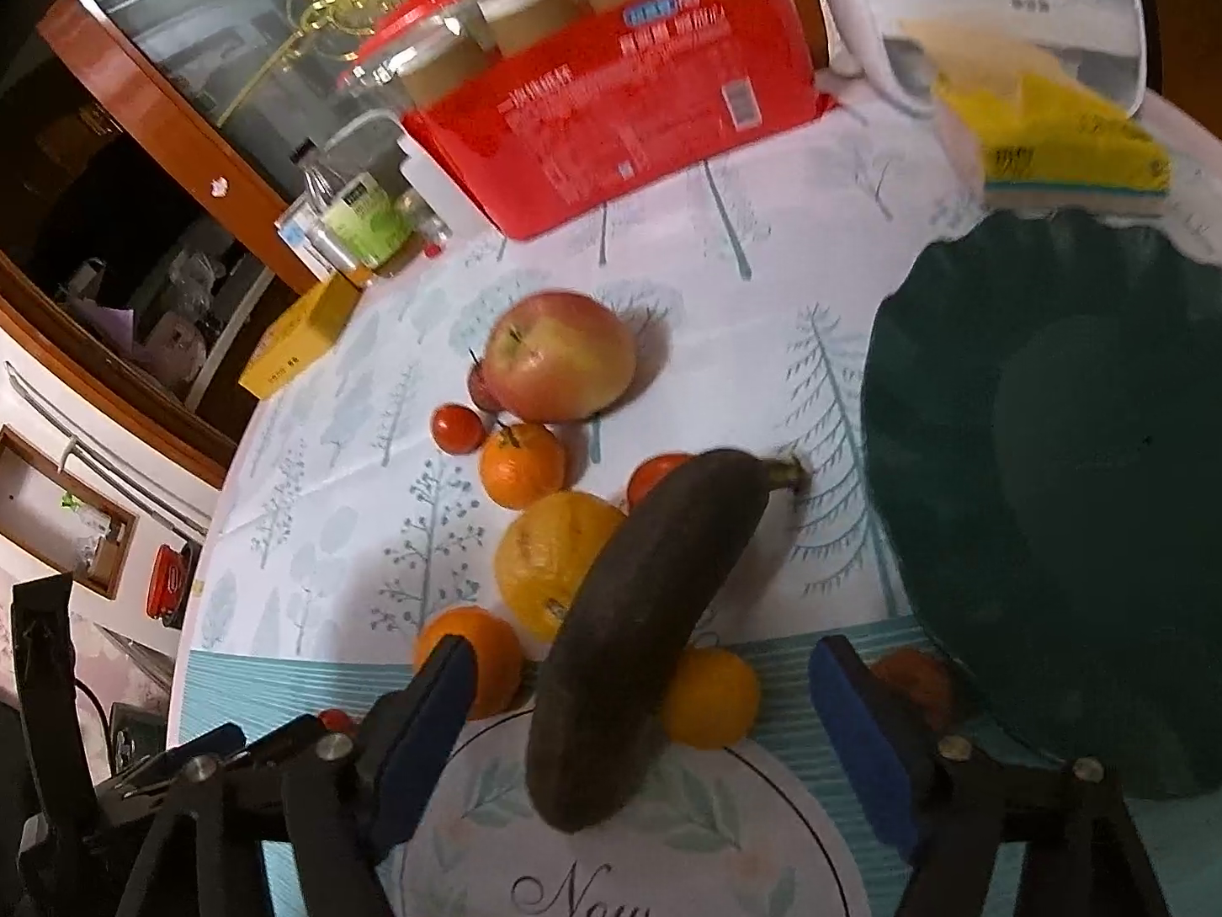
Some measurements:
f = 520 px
**the banana near column 642, row 622, width**
1.4 inches

**Compute the depth of the banana near column 642, row 622 in camera coordinates.**
5.4 inches

**How far is the banana near column 642, row 622 away from the reddish fruit near column 915, row 676?**
3.0 inches

